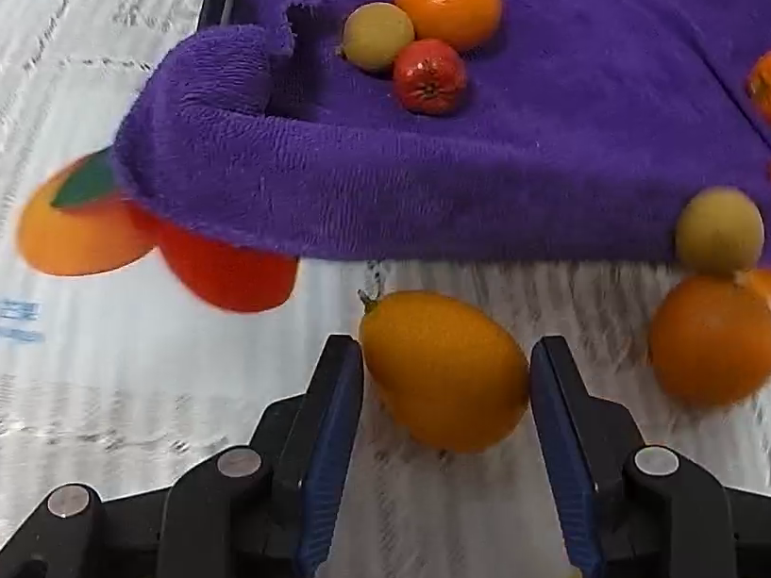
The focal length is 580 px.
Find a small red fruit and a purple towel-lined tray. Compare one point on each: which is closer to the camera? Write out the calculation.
Small red fruit: pixel (426, 71), depth ≈ 18.0 cm
Purple towel-lined tray: pixel (609, 106), depth ≈ 23.0 cm
Comparison: 18.0 < 23.0
Closer: small red fruit
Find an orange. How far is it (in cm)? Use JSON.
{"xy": [714, 335], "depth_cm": 14.5}
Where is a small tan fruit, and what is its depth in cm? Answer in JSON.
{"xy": [378, 28], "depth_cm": 18.5}
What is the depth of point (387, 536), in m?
0.116
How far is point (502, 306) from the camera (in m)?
0.164
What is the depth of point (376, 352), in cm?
11.9
